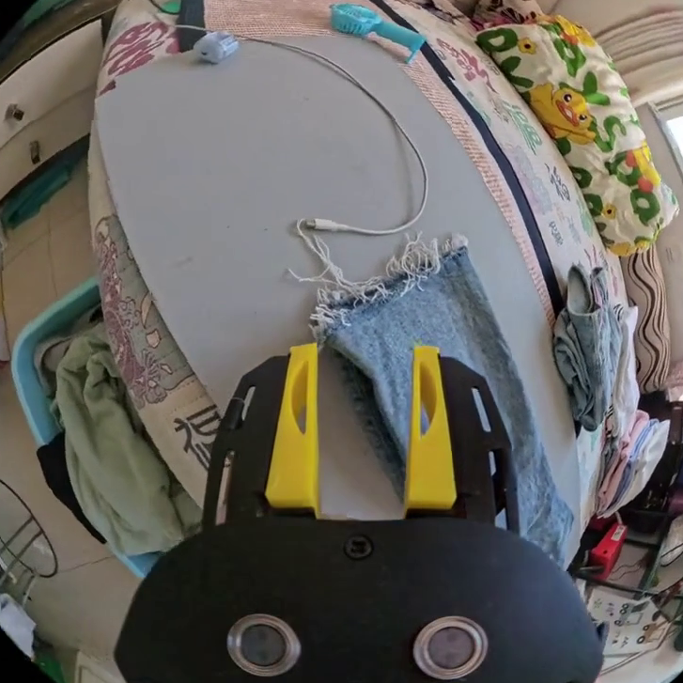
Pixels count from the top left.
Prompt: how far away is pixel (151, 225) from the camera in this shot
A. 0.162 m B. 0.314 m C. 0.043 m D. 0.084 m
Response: A.

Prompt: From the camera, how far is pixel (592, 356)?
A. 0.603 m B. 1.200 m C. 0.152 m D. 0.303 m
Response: D.

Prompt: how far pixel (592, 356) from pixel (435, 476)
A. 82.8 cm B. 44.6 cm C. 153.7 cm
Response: B.

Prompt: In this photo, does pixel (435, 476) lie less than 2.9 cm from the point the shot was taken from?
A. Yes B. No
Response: B.

